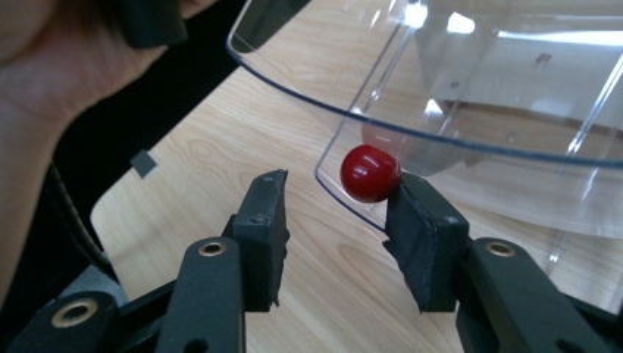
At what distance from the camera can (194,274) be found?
0.198ft

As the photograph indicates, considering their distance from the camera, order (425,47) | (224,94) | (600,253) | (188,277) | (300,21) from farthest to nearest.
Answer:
(300,21) → (224,94) → (425,47) → (600,253) → (188,277)

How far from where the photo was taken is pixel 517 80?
21.4 cm

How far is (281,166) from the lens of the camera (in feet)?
0.847

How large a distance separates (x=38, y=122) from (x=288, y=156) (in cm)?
16.7

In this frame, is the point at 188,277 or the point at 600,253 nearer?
the point at 188,277

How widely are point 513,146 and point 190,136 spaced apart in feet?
0.960

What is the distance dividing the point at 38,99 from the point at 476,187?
0.673 ft

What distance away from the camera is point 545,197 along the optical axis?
0.164 metres

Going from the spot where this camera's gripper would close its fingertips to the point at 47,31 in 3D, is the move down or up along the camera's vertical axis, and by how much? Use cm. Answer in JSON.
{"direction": "up", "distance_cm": 5.5}

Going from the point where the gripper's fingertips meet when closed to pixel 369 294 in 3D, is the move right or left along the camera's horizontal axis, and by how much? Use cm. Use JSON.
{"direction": "right", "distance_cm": 2.3}

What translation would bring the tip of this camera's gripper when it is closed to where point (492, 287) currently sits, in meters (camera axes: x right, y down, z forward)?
(0.024, 0.014, -0.055)

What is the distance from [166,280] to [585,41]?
1.090 feet

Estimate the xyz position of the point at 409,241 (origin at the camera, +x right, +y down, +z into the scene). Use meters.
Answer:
(0.026, 0.017, 0.085)

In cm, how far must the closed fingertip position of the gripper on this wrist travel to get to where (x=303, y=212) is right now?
11.2

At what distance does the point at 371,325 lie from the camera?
0.535 feet

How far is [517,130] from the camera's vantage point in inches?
7.62

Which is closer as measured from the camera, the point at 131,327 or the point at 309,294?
the point at 131,327

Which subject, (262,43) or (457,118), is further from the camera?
(262,43)

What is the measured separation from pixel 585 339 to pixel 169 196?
30.0 cm

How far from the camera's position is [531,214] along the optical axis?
0.535 ft

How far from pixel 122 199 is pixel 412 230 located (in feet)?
1.060

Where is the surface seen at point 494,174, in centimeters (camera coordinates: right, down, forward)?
(10.4, -0.1, 17.9)

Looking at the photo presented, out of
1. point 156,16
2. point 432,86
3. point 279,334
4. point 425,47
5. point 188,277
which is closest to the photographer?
point 188,277

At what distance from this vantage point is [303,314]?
180mm

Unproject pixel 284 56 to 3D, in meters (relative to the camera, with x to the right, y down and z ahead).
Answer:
(-0.030, -0.135, 0.360)

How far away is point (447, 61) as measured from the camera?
253mm
